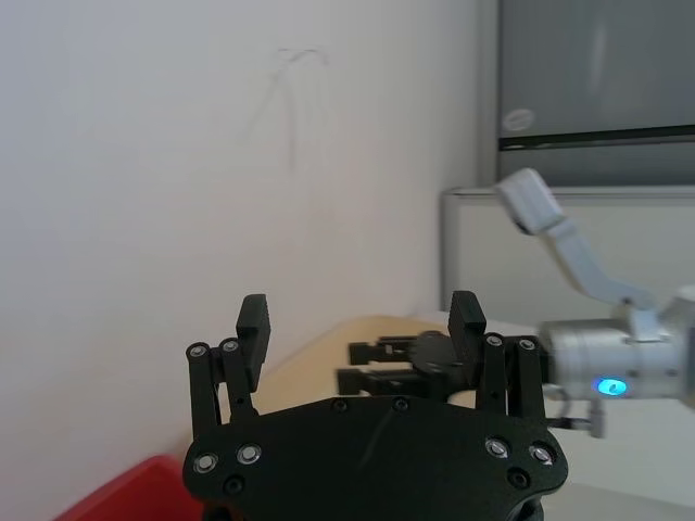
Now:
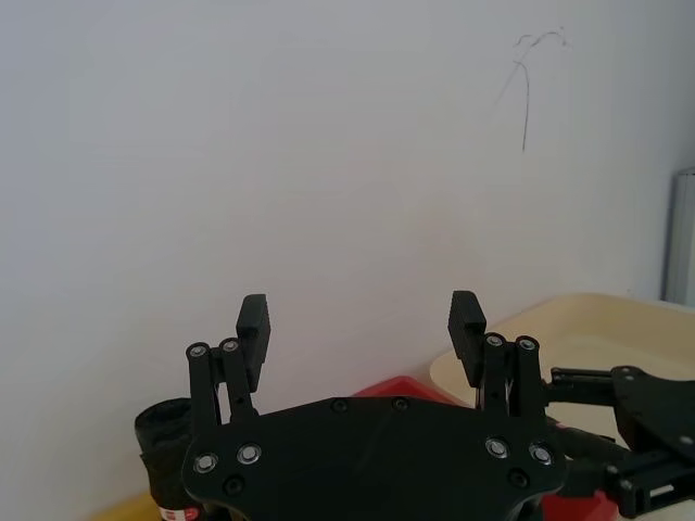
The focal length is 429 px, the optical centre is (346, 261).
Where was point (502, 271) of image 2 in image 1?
[280, 305]
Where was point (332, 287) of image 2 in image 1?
[26, 357]
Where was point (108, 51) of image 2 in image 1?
out of view
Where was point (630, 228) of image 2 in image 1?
[408, 248]
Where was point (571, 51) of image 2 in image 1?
[336, 71]
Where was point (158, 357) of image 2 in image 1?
out of view
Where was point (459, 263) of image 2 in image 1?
[226, 301]
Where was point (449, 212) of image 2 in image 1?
[204, 243]
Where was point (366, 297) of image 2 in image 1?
[90, 362]
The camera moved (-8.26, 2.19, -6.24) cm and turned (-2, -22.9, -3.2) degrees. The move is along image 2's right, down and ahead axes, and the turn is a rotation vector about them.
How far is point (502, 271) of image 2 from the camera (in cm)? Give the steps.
Same point in image 1: (280, 305)
Lens distortion: small
Corrected for the turn = (280, 305) rotated by (2, 22.9, 3.2) degrees = (452, 291)
Shift in x = 452 - 502 = -50 px
Pixels from centre = 452 - 346 = 106 px
Depth = (focal length * move right - pixels from centre * move ahead) / shift = (429 * (-8.26) - 106 * (-6.24)) / (-50) = (-3543.54 - (-661.44)) / (-50) = -2882.1 / (-50) = 57.6 cm
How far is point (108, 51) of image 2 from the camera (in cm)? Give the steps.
Same point in image 1: out of view, so can't triangulate
Depth ≈ 28.2 cm
